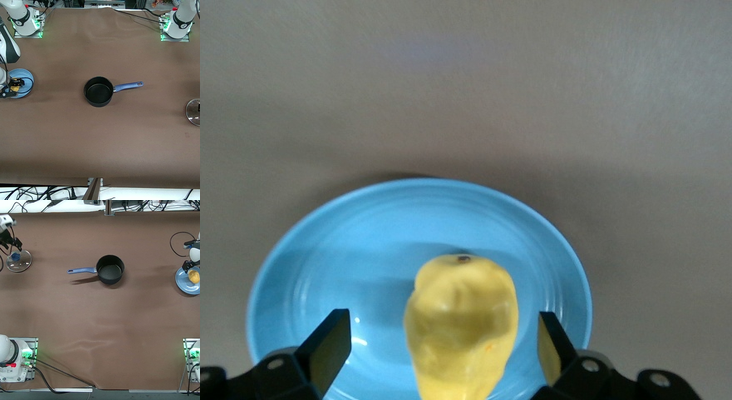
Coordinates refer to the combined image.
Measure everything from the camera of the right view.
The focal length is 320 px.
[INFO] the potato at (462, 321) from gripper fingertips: 1.4 cm.
